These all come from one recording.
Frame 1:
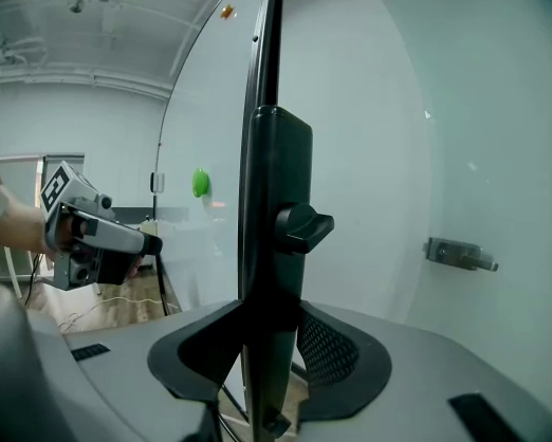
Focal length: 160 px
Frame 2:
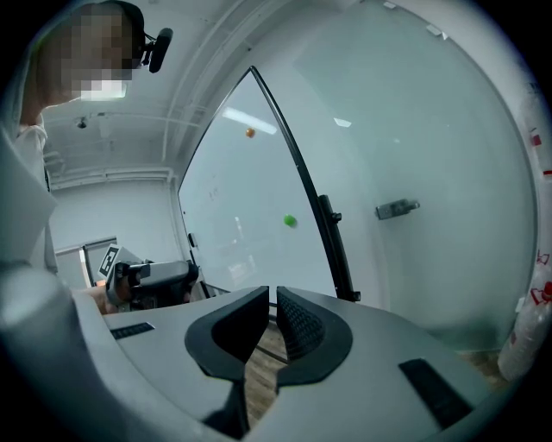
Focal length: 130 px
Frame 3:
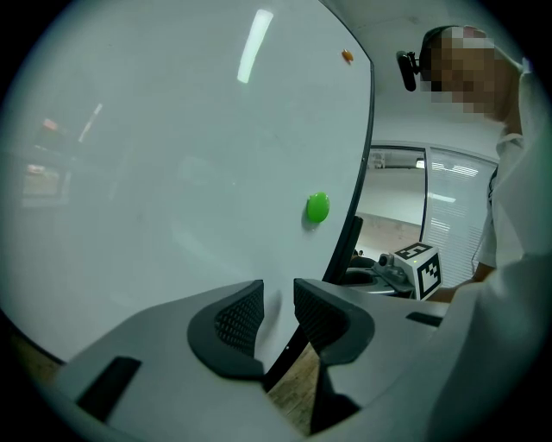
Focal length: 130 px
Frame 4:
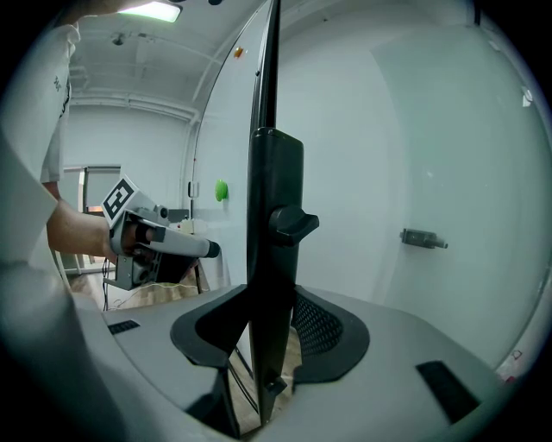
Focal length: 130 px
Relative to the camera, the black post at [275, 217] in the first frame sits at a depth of 3.4 inches.
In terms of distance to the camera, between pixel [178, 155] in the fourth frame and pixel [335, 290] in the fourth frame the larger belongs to pixel [178, 155] in the fourth frame.
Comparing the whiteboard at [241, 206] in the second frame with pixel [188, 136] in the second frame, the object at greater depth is pixel [188, 136] in the second frame.
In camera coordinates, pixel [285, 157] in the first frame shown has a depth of 3.3 inches.
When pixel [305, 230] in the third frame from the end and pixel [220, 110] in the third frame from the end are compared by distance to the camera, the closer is pixel [305, 230] in the third frame from the end.
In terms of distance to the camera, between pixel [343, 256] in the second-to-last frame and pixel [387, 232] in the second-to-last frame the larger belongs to pixel [387, 232] in the second-to-last frame.
